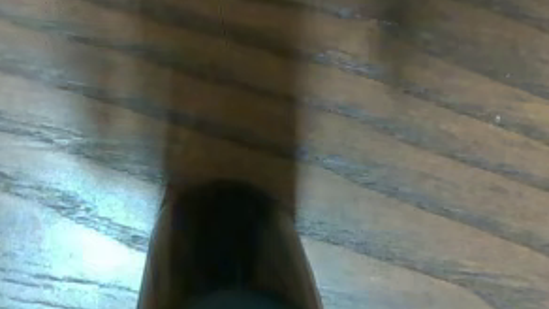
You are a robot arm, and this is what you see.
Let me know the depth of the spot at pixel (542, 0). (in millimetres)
Close to 135 mm.
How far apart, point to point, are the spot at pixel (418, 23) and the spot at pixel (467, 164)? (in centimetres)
Roughly 3.5 cm.
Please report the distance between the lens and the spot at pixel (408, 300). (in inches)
6.1 in, roughly.
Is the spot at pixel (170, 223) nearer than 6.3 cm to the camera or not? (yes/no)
No.
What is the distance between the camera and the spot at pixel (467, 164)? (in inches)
Somewhere near 5.7 in.
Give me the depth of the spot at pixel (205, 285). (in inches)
Approximately 3.8 in.
